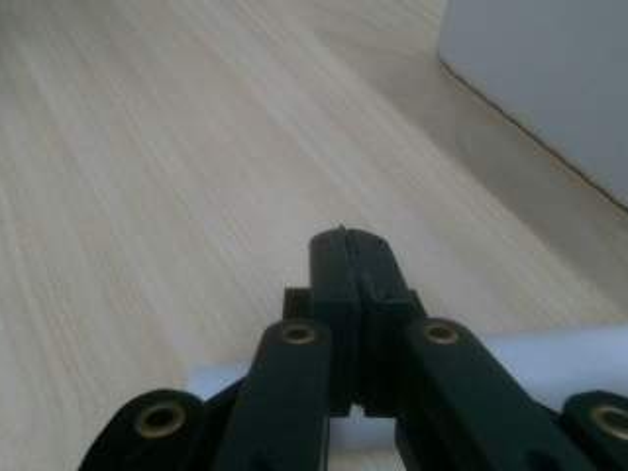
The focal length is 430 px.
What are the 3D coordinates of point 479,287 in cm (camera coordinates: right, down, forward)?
(5.7, 1.8, 14.7)

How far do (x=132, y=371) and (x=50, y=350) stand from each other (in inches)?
1.14

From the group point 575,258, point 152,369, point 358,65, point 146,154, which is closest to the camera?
point 152,369

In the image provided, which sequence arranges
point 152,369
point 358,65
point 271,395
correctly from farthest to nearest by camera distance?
point 358,65 > point 152,369 > point 271,395

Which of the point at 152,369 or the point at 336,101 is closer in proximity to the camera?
the point at 152,369

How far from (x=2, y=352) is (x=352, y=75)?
0.178m

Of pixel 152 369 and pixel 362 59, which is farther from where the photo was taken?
pixel 362 59

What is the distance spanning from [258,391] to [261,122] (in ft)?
0.484

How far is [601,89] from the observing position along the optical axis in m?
0.145

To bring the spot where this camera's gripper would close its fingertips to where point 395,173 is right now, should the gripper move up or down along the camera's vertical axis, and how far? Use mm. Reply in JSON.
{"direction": "up", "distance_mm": 31}

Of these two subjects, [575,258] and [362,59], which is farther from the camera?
[362,59]

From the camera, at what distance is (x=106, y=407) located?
0.413ft

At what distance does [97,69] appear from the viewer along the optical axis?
0.203m

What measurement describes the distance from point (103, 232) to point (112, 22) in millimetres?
133

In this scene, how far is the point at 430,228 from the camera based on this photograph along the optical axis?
15.9 centimetres

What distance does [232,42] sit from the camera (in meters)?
0.215

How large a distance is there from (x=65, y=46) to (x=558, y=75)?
0.739ft

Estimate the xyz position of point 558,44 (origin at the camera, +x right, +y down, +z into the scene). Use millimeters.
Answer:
(85, -67, 150)

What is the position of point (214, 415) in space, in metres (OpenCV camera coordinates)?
(-0.014, 0.025, 0.060)

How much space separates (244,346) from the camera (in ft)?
0.446

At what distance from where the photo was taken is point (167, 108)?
190 mm

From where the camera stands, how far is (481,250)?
155 millimetres

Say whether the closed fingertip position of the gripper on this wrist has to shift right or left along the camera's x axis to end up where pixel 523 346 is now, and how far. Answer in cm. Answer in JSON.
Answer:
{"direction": "right", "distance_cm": 4.5}

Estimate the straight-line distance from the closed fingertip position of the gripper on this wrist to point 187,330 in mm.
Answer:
60

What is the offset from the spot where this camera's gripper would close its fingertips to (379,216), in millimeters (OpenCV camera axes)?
(18, -14, 49)

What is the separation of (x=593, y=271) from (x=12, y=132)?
23.9cm

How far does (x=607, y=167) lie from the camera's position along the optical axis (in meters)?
0.158
